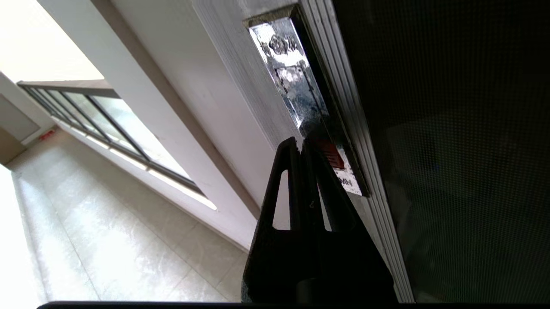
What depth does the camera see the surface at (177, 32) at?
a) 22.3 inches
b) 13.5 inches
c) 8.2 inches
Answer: a
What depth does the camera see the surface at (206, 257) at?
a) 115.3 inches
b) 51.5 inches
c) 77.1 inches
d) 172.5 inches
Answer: c
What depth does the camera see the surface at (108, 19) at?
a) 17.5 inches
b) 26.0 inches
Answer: b
